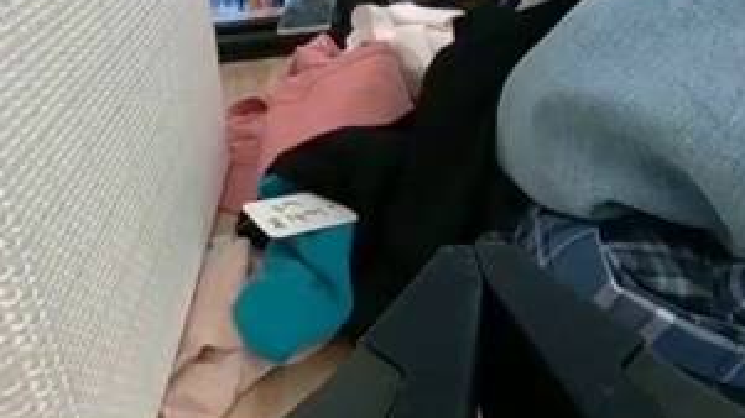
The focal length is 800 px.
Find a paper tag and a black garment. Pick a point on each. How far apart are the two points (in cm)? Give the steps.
Paper tag: pixel (290, 213), depth ≈ 41.8 cm
Black garment: pixel (412, 171), depth ≈ 40.8 cm
Difference in the image plane ≈ 6.7 cm
Depth difference = 41.8 - 40.8 = 1.0 cm
Straight-line distance = √(difference in the image plane² + depth difference²) = √(6.7² + 1.0²) = 6.8 cm
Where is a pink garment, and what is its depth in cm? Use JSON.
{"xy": [340, 90], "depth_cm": 49.3}
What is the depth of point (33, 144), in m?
0.23
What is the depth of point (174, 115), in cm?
37.4
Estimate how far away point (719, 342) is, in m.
0.27
